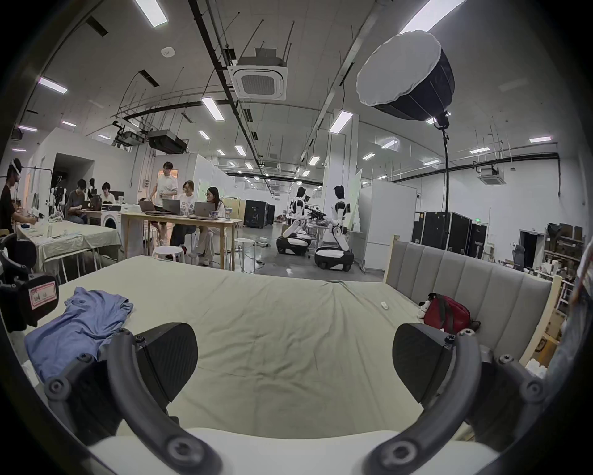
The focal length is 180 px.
Query: So how far away from us is the surface at (x=209, y=103) in this picture?
Result: About 3.02 m
Query: So how far away from us is the surface at (x=365, y=178) in this picture?
Result: About 8.34 m
Query: So how far away from us is the surface at (x=256, y=123) in this picture?
Result: About 6.66 m
Query: So how far away from us is the surface at (x=358, y=130) in this picture?
Result: About 5.99 m
Query: So how far away from us is the surface at (x=398, y=257) in this picture?
Result: About 1.12 m
Query: So how far away from us is the surface at (x=368, y=102) in this picture?
Result: About 0.94 m
Query: The surface at (x=253, y=207) — depth?
Result: About 8.17 m
